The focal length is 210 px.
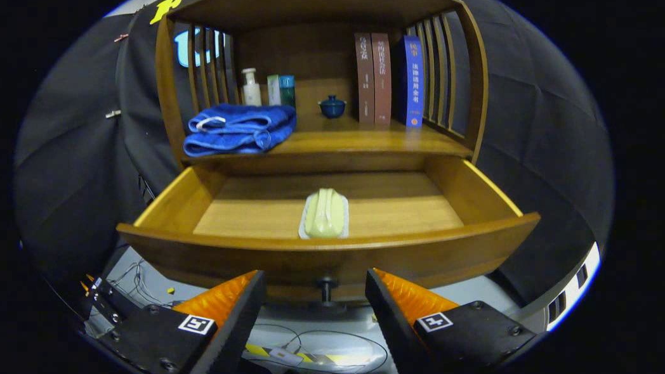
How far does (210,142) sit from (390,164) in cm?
37.6

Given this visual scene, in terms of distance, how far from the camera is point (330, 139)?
357mm

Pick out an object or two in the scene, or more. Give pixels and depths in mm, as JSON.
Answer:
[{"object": "countertop", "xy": [349, 140], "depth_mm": 349}, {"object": "folded blue towel", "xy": [238, 128], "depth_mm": 300}, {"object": "white bottle", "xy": [250, 87], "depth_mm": 440}, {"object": "small blue lidded pot", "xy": [332, 106], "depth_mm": 474}, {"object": "scrub brush", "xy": [325, 213], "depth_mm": 316}]

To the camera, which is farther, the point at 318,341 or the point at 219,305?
the point at 318,341

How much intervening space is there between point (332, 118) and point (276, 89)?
16.9 centimetres

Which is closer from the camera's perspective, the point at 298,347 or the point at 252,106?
the point at 298,347

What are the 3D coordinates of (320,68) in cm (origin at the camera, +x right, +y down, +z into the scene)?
(-2.7, -39.9, 51.6)

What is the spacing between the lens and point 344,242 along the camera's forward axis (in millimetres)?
151

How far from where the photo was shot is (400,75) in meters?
0.408

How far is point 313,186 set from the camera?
16.67 inches

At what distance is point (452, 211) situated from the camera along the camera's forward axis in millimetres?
345

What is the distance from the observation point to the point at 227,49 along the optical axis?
431mm

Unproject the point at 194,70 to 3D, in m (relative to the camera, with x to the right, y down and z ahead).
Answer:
(-0.279, -0.285, 0.293)

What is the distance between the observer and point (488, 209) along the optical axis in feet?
0.807

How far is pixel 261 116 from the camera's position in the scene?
308 mm

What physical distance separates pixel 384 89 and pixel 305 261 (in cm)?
43.4

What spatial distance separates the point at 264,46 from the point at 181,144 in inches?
17.23

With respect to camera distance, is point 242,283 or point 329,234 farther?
point 329,234
